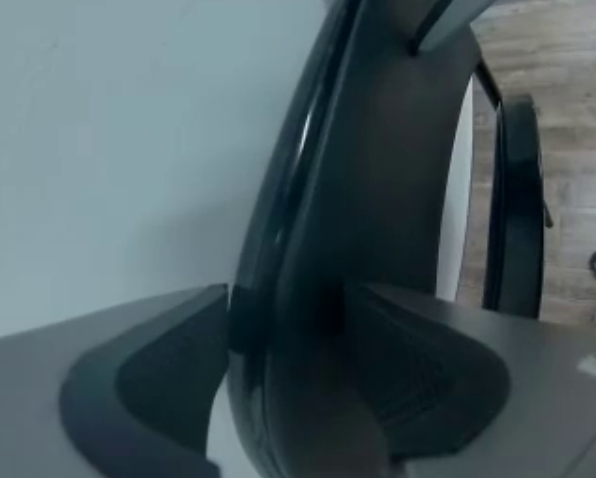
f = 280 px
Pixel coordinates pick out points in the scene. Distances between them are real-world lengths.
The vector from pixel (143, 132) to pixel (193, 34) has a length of 6.2 centimeters.
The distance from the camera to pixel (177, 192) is 13.6 centimeters.
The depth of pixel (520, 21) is 84.1 centimeters.
